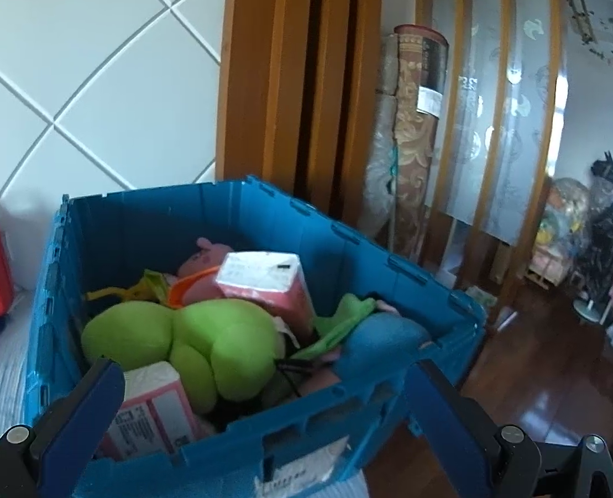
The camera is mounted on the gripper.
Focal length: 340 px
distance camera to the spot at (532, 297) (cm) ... 262.8
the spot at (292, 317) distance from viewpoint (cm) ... 35.8
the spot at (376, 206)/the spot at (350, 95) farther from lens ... spot at (376, 206)
